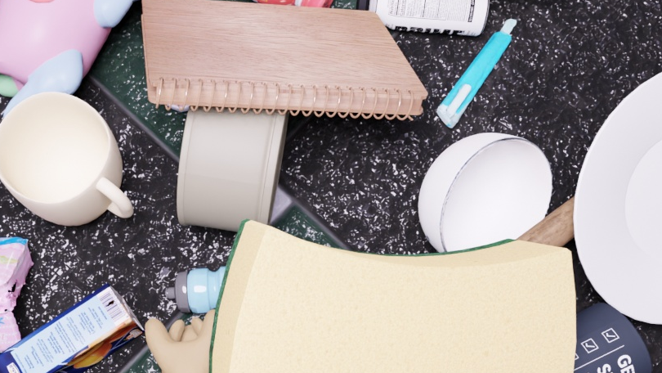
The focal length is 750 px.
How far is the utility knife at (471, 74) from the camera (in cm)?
68.7
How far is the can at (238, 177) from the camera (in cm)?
62.6
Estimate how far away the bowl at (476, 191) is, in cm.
62.9
